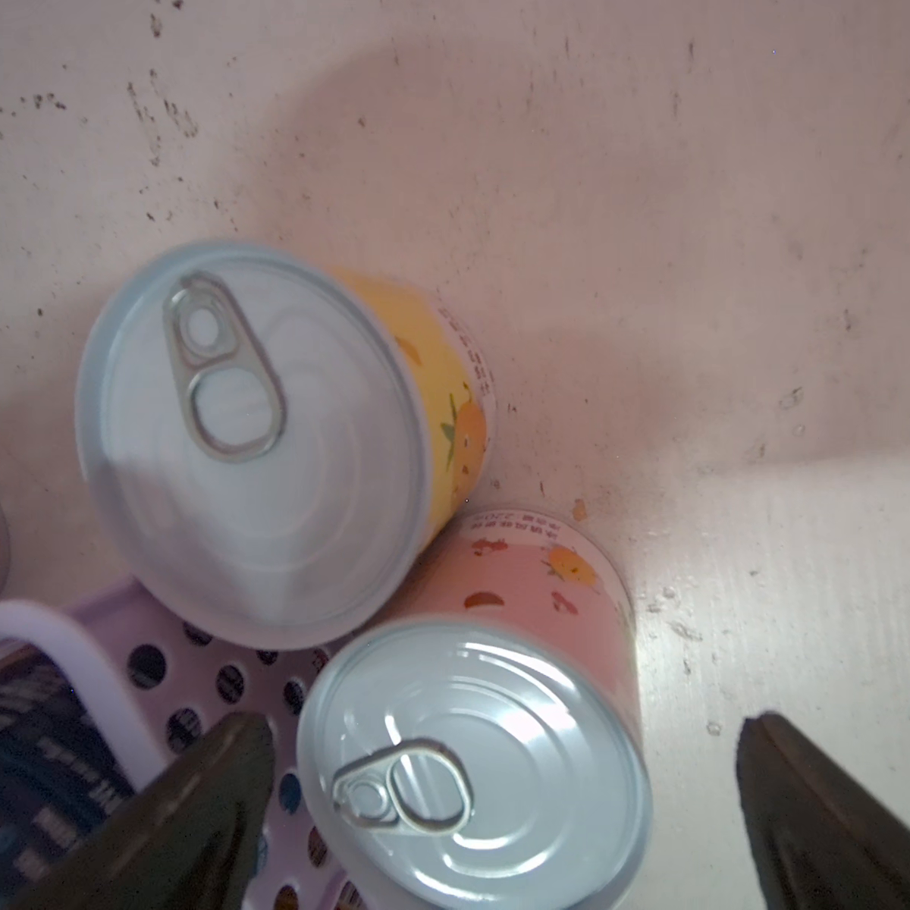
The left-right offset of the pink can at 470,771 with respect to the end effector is 10 millimeters to the left.
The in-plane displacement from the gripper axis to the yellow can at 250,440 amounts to 53 millimeters to the left and 44 millimeters up.
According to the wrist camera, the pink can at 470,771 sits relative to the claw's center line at 17 millimeters down.
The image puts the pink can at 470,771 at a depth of 108 millimeters.
